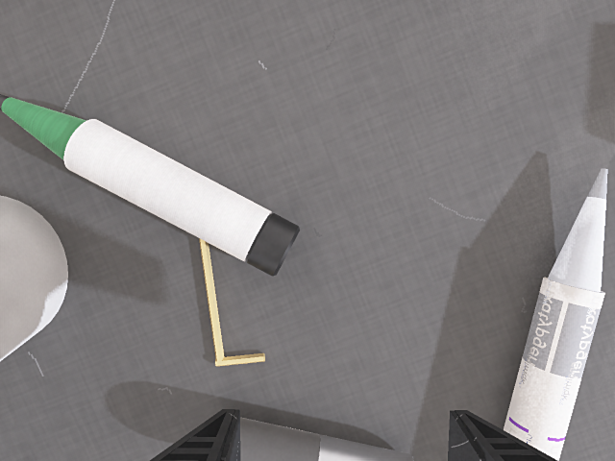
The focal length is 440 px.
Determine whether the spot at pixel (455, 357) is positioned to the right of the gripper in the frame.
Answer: Yes
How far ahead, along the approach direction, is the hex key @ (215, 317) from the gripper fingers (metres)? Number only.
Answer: 0.048
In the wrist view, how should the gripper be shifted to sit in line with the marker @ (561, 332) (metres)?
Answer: right: 0.071, up: 0.016
